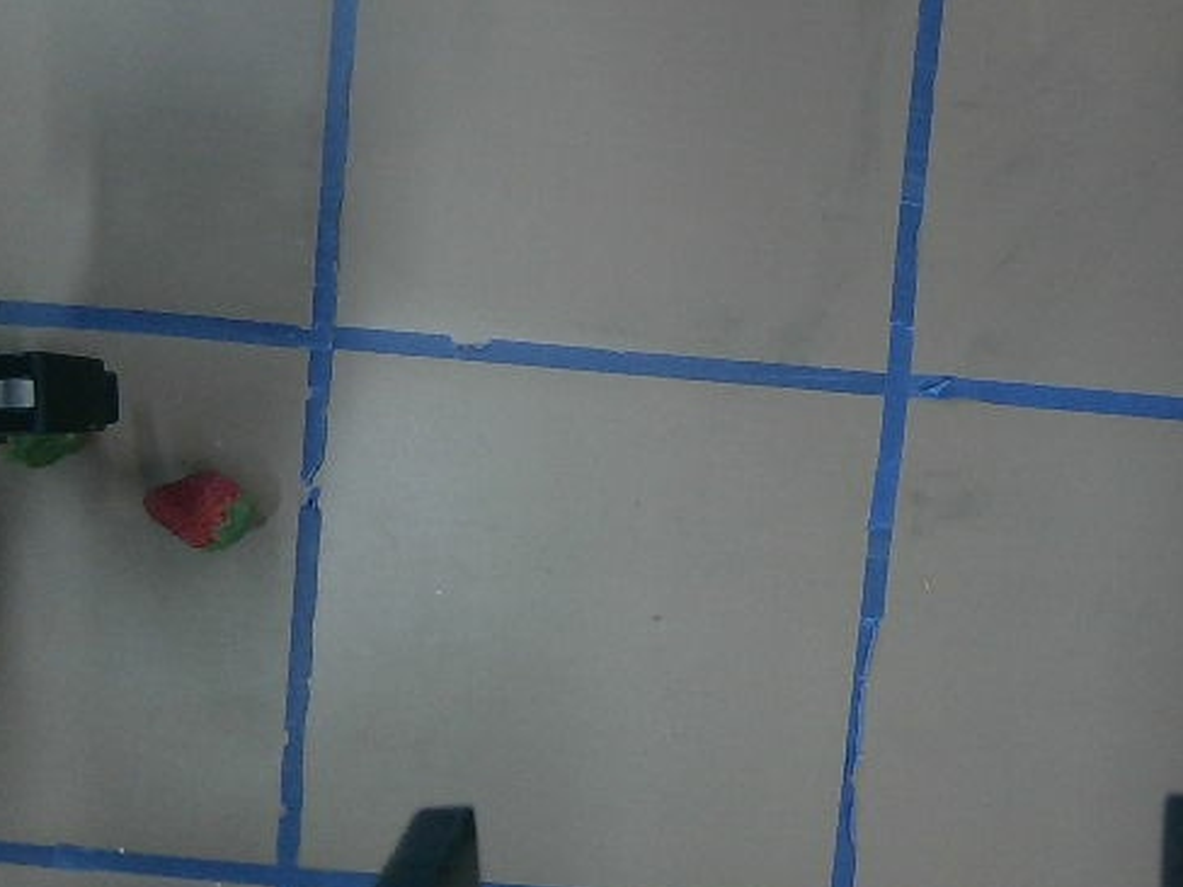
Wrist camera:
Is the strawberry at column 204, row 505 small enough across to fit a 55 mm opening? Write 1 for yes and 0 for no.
1

